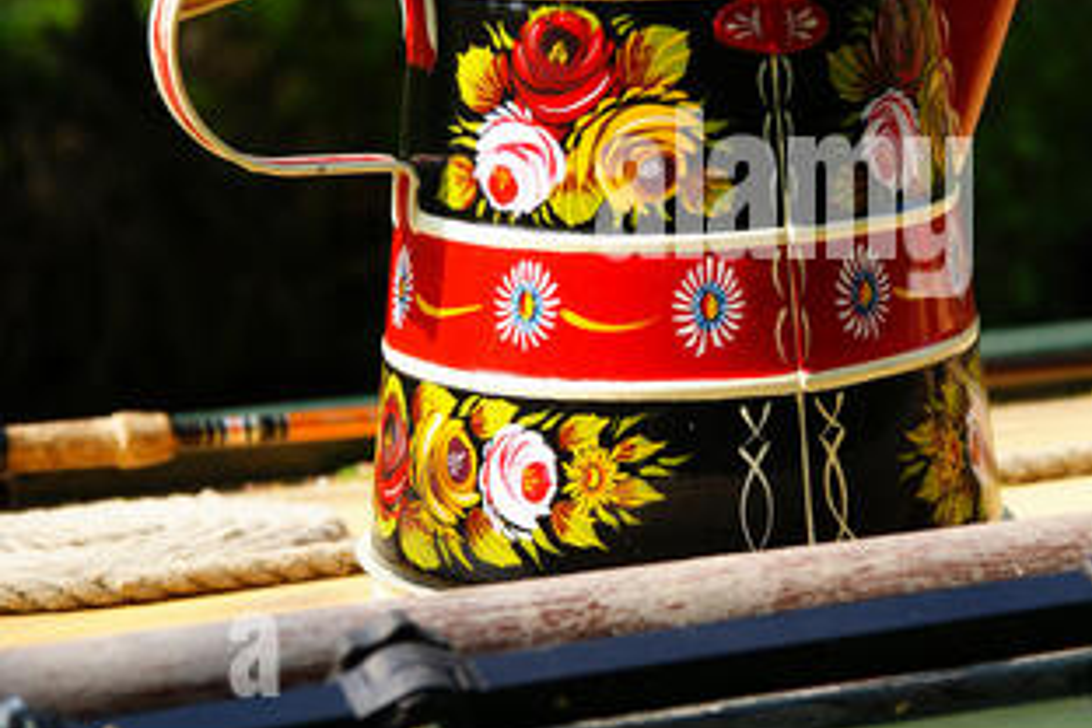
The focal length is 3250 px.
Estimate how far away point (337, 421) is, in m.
1.73
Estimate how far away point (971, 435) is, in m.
1.37
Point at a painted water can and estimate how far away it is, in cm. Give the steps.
Pixel: (663, 211)
Edges: (390, 302), (985, 92)
Size in the image = √((985 − 390)² + (302 − 92)²) = 631 px
Actual size ≈ 25.1 cm
Distance = focal length × actual size / size in the image = 3250 × 25.1 / 631 = 129.3 cm
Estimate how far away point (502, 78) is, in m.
1.29
